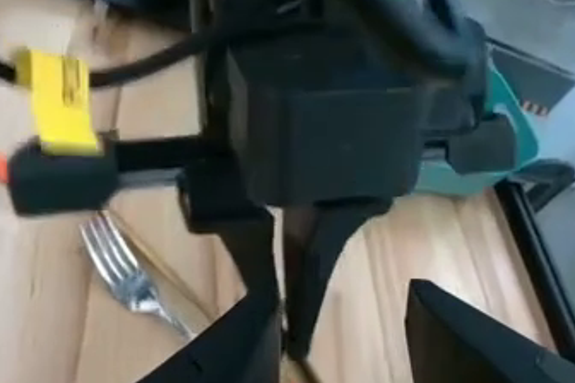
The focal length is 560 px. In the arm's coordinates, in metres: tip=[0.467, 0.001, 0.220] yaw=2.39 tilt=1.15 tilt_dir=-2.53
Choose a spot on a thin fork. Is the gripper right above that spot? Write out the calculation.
Thin fork: at (127, 281)
Going straight down, the gripper lands: below the image
Error right in the image ~ -0.026 m
Error up in the image ~ 0.136 m
Image right, in the arm's axes = (cos(yaw), sin(yaw)) = (cos(2.39), sin(2.39)) = (-0.731, 0.683)
Image up, in the arm's axes = (-sin(yaw), cos(yaw)) = (-0.683, -0.731)
Move = error right * image right + error up * image up = -0.026 * (-0.731, 0.683) + 0.136 * (-0.683, -0.731) = (-0.074, -0.117) m
New position = tip + move = (0.467, 0.001) + (-0.074, -0.117) = (0.393, -0.116) m
Distance to move = sqrt((-0.074)**2 + (-0.117)**2) = 0.138 m
Lined up (within 0.02 m)? 0.138 >= 0.02, so no
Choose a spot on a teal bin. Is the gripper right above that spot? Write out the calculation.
Teal bin: at (444, 185)
Going straight down, the gripper lands: below the image
Error right in the image ~ 0.225 m
Error up in the image ~ 0.302 m
Image right, in the arm's axes = (cos(yaw), sin(yaw)) = (cos(2.39), sin(2.39)) = (-0.731, 0.683)
Image up, in the arm's axes = (-sin(yaw), cos(yaw)) = (-0.683, -0.731)
Move = error right * image right + error up * image up = 0.225 * (-0.731, 0.683) + 0.302 * (-0.683, -0.731) = (-0.371, -0.067) m
New position = tip + move = (0.467, 0.001) + (-0.371, -0.067) = (0.096, -0.066) m
Distance to move = sqrt((-0.371)**2 + (-0.067)**2) = 0.377 m
Lined up (within 0.02 m)? 0.377 >= 0.02, so no
